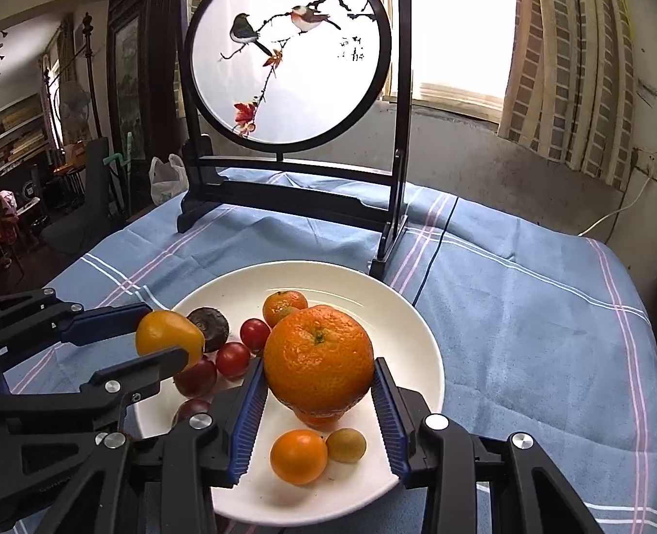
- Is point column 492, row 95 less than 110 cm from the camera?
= yes
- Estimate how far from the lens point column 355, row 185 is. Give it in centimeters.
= 56.4
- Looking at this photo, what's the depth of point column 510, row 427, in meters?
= 0.196
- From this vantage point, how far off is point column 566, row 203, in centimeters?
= 75.1
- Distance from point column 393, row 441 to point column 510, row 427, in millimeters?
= 203
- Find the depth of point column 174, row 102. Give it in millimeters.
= 1255
